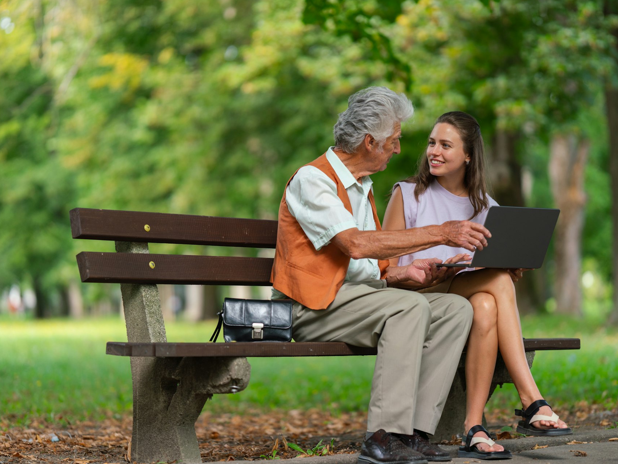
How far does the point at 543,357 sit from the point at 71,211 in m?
6.54

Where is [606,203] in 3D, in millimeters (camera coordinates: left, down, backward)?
(-9427, -909, -25742)

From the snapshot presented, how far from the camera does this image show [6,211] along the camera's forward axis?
25596mm

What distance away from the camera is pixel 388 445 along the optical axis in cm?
338

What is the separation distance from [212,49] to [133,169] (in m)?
3.38

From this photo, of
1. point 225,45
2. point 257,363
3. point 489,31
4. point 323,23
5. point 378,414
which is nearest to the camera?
point 378,414

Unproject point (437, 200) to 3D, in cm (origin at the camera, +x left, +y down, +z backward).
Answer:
(-69, -17, -439)

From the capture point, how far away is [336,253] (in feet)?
12.2

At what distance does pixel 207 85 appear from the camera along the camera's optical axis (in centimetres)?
1781

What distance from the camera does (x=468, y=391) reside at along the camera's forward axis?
3.80m

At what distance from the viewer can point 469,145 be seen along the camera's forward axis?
4286 millimetres

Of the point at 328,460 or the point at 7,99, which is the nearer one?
the point at 328,460

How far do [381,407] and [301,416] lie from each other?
3.04m

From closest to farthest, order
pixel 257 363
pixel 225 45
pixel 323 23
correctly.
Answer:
pixel 323 23, pixel 257 363, pixel 225 45

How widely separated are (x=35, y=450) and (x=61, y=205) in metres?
22.9

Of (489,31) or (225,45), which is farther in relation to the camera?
(225,45)

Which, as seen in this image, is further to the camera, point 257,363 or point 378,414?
point 257,363

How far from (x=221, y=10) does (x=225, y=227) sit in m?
15.7

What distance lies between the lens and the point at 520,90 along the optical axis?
12.6 m

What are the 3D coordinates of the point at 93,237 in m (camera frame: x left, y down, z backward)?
(0.95, 0.02, -3.61)

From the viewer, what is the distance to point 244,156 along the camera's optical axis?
1809 cm

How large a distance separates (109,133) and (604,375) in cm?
1491

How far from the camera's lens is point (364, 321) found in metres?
3.59
